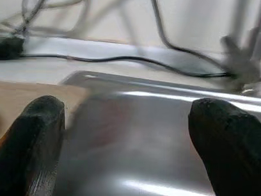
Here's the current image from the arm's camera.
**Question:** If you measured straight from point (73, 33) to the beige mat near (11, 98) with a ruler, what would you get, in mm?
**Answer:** 217

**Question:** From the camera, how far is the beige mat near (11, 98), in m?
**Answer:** 0.301

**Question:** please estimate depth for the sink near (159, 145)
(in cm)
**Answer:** 40.5

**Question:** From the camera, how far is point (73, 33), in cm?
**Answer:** 47.6

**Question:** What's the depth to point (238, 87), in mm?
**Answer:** 389

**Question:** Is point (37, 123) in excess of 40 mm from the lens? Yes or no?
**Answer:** Yes.

